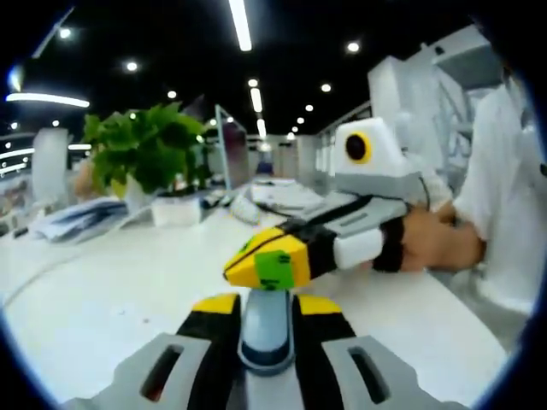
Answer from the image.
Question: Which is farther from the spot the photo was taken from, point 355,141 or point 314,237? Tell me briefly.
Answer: Seen from the camera, of point 355,141 and point 314,237 the further one is point 355,141.

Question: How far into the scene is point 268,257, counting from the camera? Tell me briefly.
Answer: Point 268,257 lies at roughly 0.097 metres from the camera.

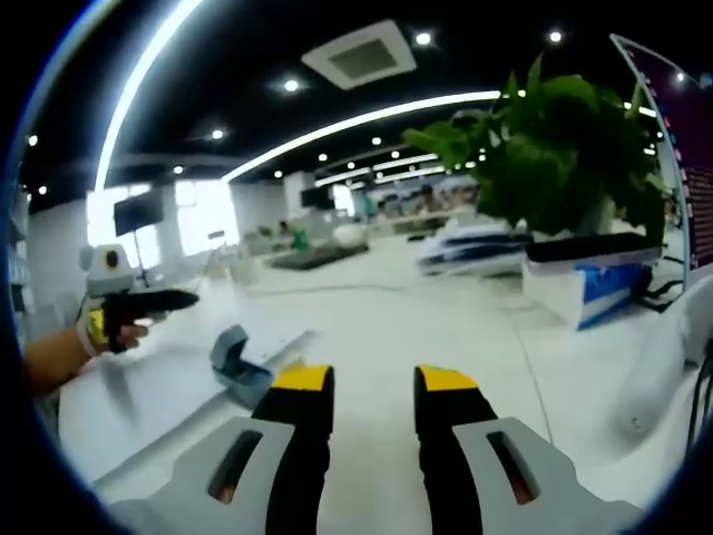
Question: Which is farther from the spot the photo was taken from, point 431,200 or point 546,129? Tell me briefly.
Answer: Seen from the camera, of point 431,200 and point 546,129 the further one is point 431,200.

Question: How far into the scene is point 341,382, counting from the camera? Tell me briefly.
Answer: Point 341,382 lies at roughly 0.154 metres from the camera.

